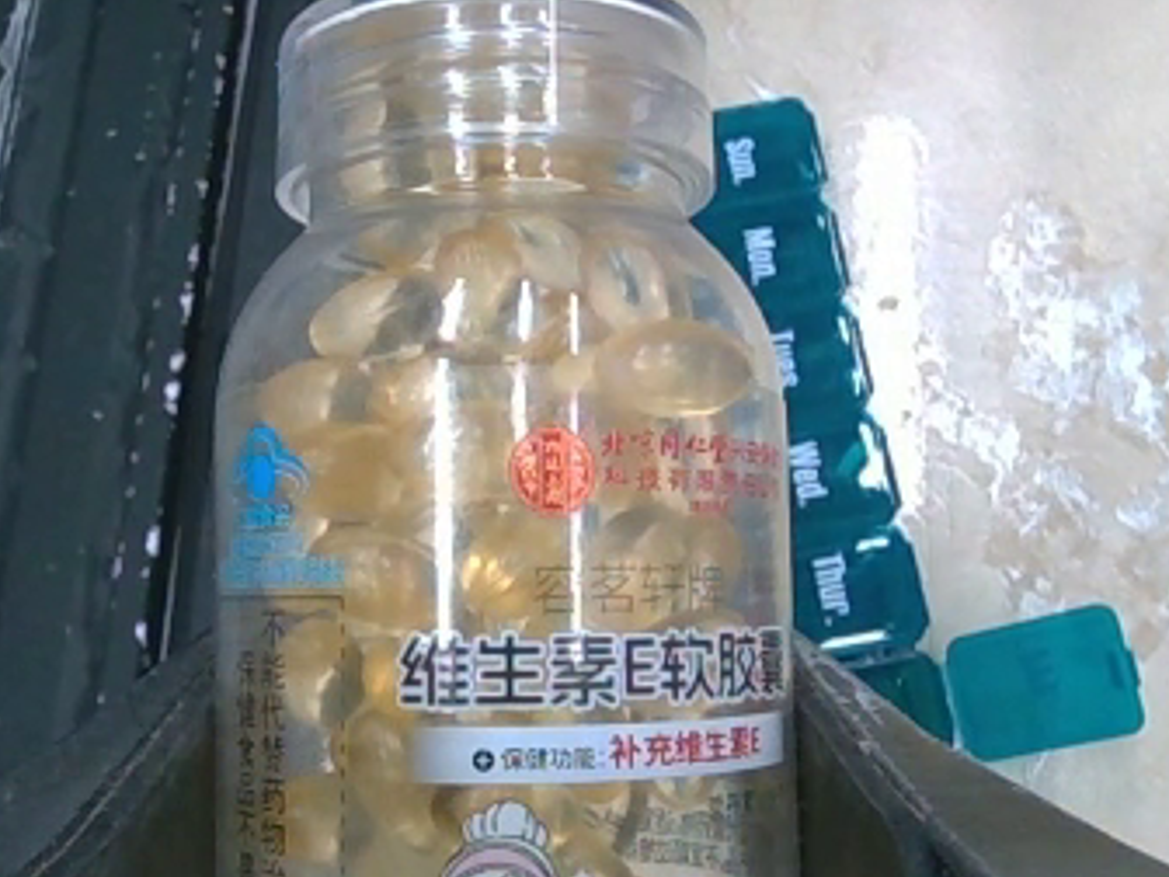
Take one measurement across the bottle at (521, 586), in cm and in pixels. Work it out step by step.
Physical size ≈ 4.6 cm
Edge pixels: (220, 586), (788, 586)
Apparent size = 788 - 220 = 568 px
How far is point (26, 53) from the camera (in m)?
0.397
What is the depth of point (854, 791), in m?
0.103
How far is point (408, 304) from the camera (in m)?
0.107
